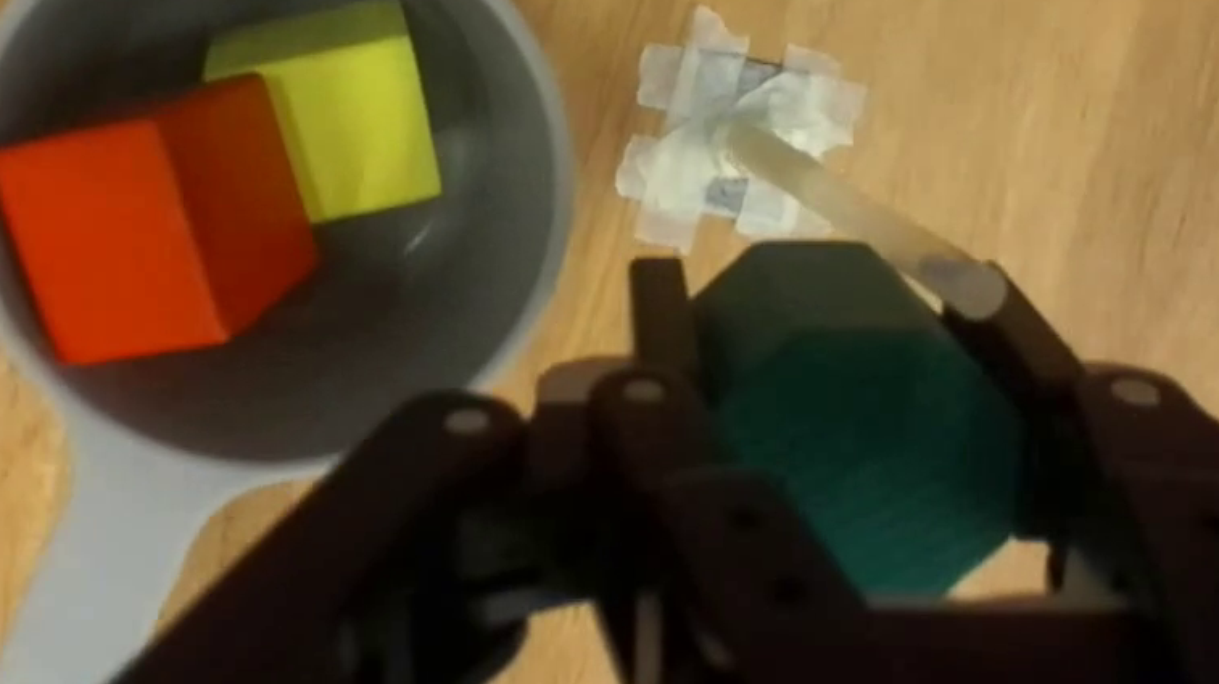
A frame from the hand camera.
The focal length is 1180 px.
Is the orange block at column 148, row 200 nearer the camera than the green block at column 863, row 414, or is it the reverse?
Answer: green block
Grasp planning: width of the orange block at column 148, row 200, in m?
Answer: 0.042
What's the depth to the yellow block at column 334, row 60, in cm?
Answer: 19.0
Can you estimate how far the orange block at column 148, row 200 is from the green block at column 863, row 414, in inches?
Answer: 3.8
